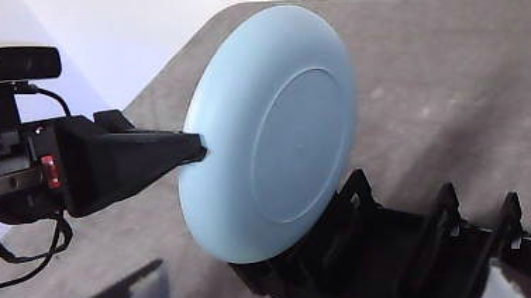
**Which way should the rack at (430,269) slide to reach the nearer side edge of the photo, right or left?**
Right

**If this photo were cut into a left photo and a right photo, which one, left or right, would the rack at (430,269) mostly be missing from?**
Left

